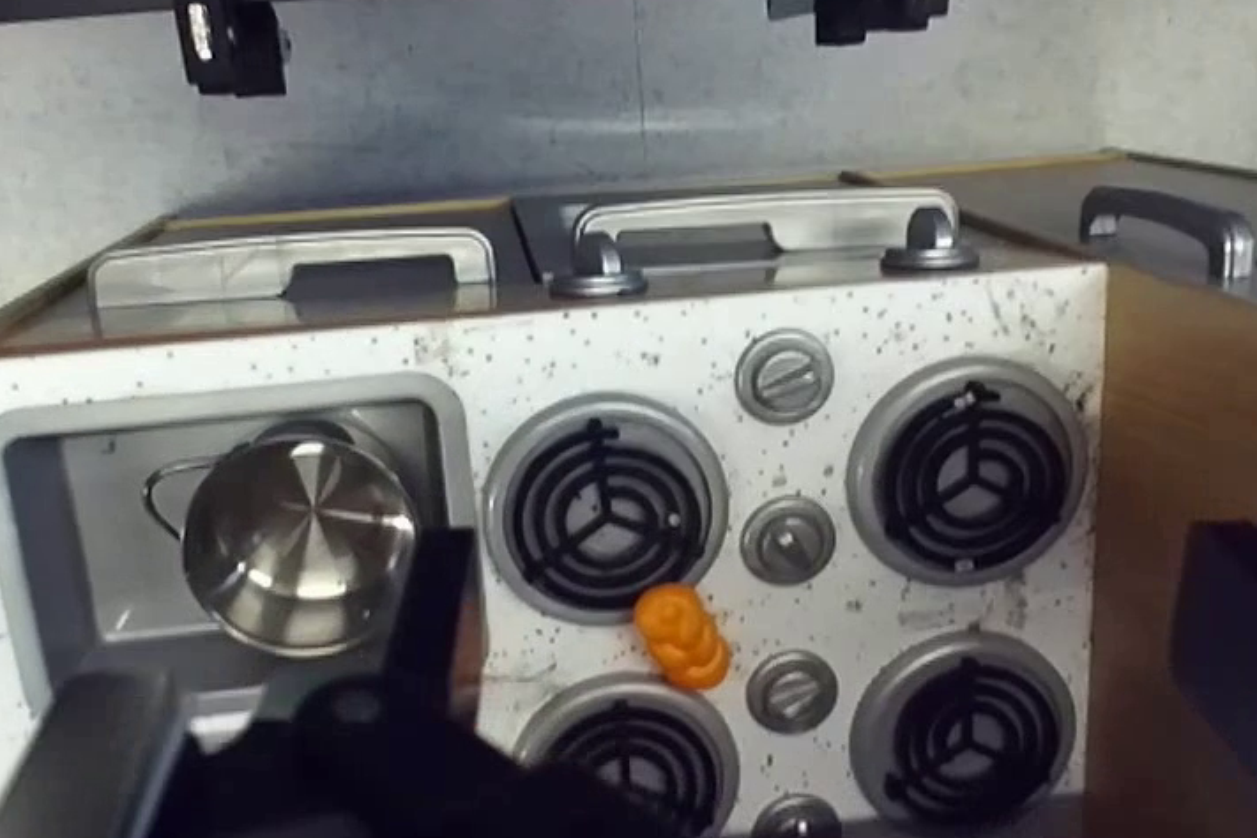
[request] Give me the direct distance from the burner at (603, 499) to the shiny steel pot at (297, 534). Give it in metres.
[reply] 0.169 metres
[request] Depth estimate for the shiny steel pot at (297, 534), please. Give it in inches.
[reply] 28.1 inches
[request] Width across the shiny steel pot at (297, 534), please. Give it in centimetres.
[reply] 13.0 centimetres
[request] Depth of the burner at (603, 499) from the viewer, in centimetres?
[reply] 70.6 centimetres
